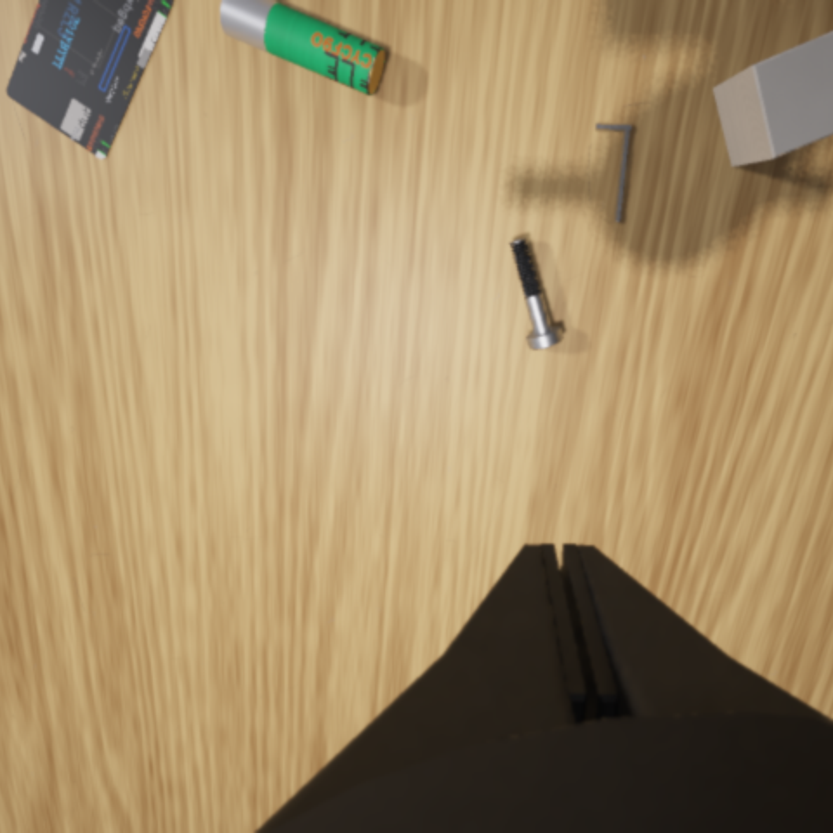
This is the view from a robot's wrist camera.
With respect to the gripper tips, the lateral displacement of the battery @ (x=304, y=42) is 9.1cm left.
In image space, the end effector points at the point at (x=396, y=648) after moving down.
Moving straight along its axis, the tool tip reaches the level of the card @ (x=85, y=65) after 25.0cm.
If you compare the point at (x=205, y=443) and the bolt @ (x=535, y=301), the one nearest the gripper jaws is the bolt @ (x=535, y=301).
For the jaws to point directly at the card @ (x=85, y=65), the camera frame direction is up.
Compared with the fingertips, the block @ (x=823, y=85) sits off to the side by 12.3cm right.
